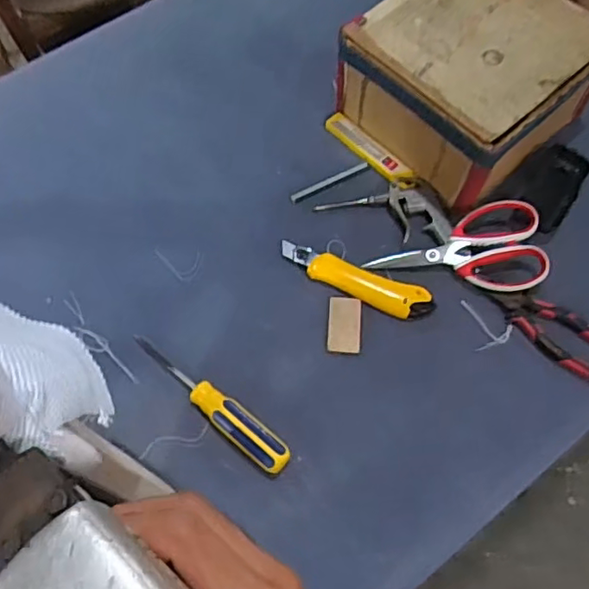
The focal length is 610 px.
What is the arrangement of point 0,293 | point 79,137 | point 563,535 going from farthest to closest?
1. point 563,535
2. point 79,137
3. point 0,293

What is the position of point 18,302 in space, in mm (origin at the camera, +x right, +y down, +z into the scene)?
(-296, 9, 651)

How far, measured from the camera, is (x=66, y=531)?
0.644 ft

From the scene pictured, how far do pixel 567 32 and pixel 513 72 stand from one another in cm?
8.5

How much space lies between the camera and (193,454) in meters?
0.595

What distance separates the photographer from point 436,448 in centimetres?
66.7

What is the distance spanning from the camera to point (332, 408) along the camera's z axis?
65.2 cm

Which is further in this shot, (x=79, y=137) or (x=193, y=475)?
(x=79, y=137)

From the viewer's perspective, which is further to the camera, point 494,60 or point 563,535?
point 563,535

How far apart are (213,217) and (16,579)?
0.544 metres

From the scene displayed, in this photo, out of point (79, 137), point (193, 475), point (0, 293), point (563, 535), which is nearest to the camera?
point (193, 475)

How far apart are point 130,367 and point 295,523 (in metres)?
0.230

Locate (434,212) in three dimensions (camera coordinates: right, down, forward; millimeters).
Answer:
(162, -95, 704)

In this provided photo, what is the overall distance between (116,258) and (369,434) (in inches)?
13.49

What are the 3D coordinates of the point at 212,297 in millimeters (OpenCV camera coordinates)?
(-89, 3, 659)

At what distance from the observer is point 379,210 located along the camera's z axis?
0.708 meters

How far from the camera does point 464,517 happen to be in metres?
0.652

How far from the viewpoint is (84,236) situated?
27.42 inches

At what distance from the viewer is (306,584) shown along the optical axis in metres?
0.594

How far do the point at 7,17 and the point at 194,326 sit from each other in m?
0.953

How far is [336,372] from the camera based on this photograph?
65.0 centimetres

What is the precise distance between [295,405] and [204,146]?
1.114ft
